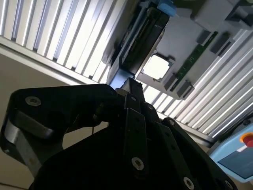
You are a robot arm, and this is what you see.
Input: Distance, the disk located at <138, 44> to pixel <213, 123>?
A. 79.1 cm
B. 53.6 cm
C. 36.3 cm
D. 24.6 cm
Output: C. 36.3 cm
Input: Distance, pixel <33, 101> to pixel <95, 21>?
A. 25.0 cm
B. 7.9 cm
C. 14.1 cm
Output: A. 25.0 cm
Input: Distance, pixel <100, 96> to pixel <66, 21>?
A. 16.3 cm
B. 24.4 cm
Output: B. 24.4 cm
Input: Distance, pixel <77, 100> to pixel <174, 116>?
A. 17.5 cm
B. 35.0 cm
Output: B. 35.0 cm
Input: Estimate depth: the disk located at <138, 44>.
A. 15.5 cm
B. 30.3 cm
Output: A. 15.5 cm
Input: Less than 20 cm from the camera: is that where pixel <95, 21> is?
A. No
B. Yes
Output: A. No
